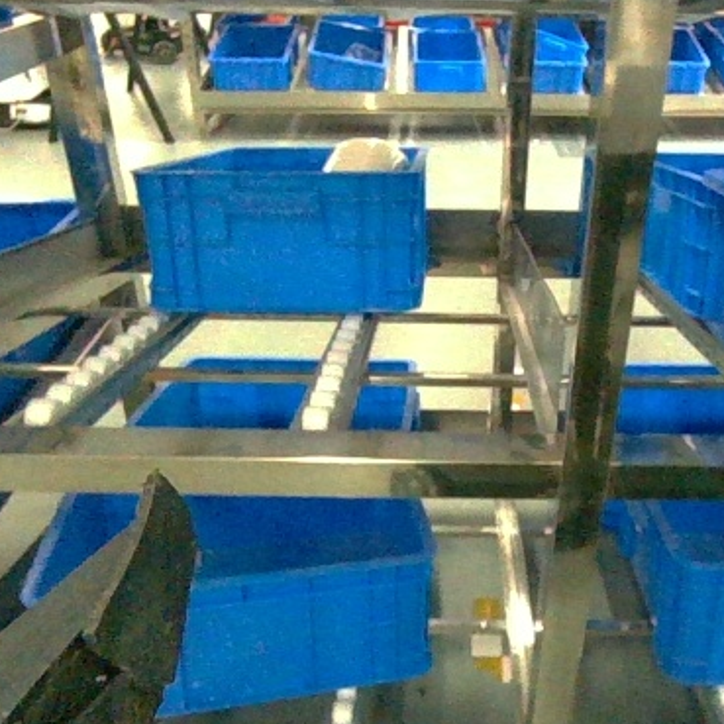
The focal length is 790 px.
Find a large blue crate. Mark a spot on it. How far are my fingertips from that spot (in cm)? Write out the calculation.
Where the fingertips would meet: pixel (529, 524), depth ≈ 10.0 cm
Large blue crate: pixel (256, 230), depth ≈ 87.2 cm
Forward = object depth − fingertip depth = 87.2 − 10.0 = 77.2 cm
Right of the fingertips ≈ -23.4 cm
Down from the fingertips ≈ -15.0 cm
Total distance = √(forward² + right² + down²) = √(77.2² + (-23.4)² + (-15.0)²) = 82.1 cm
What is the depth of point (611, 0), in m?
0.45
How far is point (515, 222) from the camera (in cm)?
126.1
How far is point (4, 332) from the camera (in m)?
0.96
